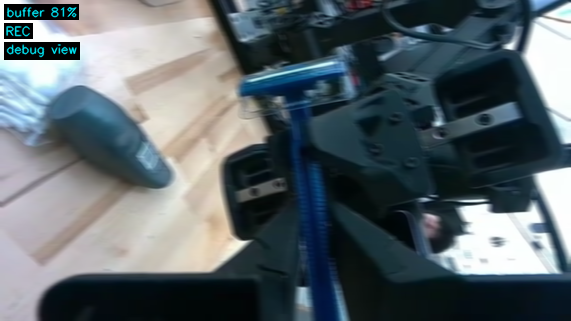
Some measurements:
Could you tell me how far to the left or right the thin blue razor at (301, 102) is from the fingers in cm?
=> left 0.5
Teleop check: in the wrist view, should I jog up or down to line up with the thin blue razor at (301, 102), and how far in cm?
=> up 4.0
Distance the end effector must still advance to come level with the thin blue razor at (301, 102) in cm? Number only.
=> 0.8
